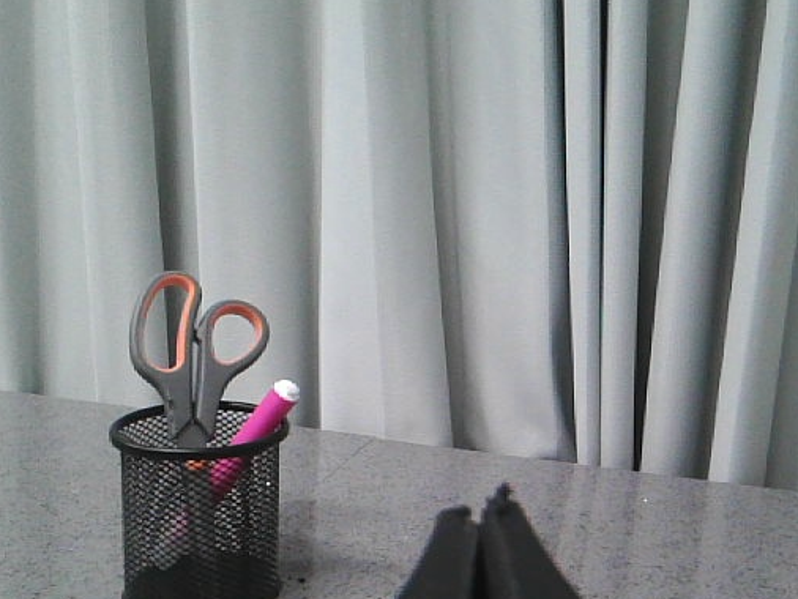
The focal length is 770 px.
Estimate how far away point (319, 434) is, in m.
0.712
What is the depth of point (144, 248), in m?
0.736
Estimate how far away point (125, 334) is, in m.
0.749
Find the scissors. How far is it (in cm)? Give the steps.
Position in the image: (190, 393)
Edges: (132, 325), (228, 382)
Span in the image = √((228 - 132)² + (382 - 325)²) = 112 px
Real span ≈ 6.1 cm
Distance = focal length · real span / span in the image = 770 · 6.1 / 112 = 41.9 cm
